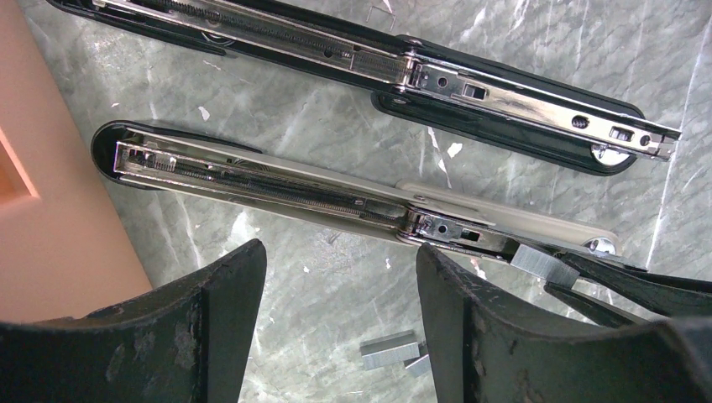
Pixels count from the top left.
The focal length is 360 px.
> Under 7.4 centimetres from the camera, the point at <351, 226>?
No
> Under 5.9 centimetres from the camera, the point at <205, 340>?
No
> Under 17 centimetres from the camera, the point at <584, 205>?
No
